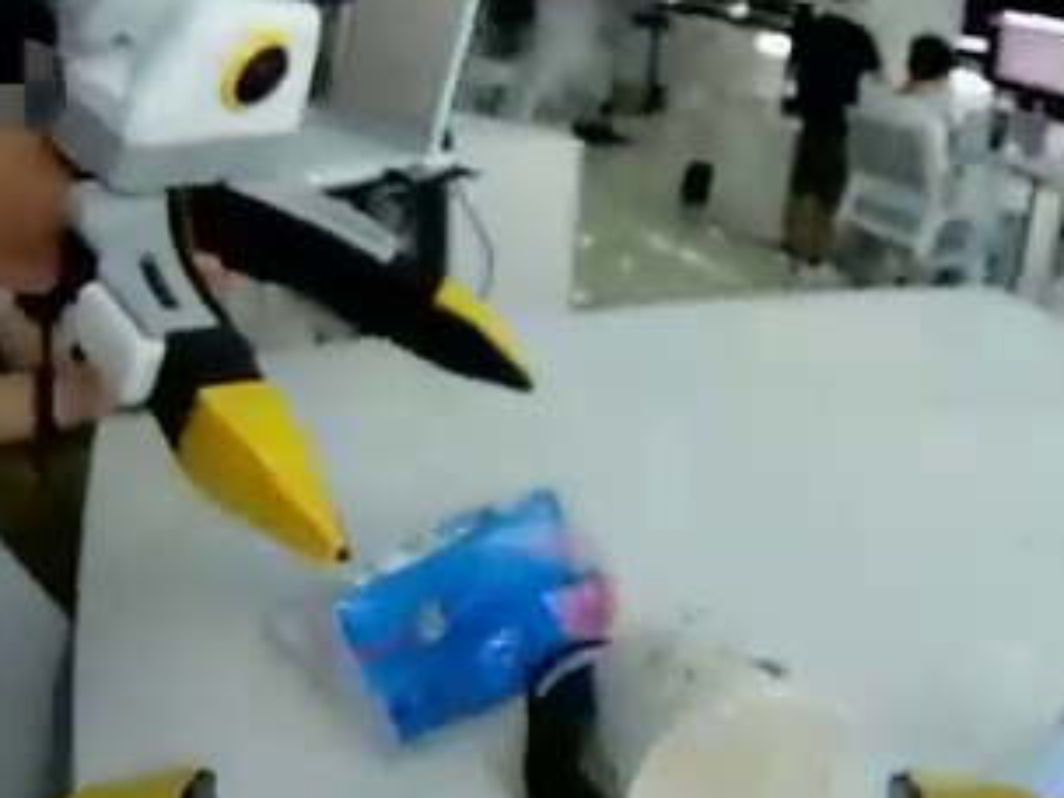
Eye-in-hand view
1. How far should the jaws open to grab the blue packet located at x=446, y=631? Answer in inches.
3.0
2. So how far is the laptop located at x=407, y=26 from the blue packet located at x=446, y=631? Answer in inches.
25.6
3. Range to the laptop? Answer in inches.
26.6
